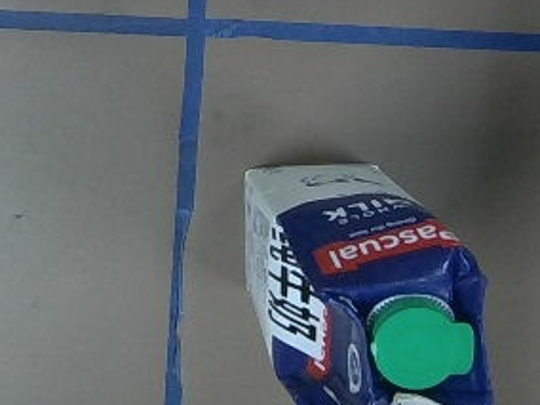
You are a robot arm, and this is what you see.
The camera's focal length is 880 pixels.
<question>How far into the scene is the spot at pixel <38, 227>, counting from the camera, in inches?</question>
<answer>19.2</answer>
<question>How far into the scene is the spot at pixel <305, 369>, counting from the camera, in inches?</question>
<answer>14.8</answer>
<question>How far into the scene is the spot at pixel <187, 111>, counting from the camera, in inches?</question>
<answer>19.0</answer>
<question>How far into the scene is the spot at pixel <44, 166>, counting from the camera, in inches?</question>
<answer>18.9</answer>
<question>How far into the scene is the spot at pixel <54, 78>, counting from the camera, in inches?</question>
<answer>18.4</answer>
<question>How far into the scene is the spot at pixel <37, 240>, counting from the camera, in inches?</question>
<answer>19.3</answer>
